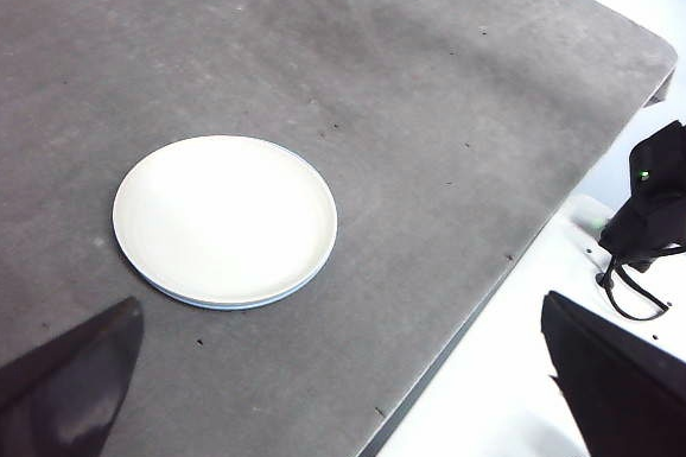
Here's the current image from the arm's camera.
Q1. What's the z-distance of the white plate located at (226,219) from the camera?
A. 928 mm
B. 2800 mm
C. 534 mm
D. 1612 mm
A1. C. 534 mm

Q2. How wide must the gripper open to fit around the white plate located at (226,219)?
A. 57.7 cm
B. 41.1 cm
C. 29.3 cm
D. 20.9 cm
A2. D. 20.9 cm

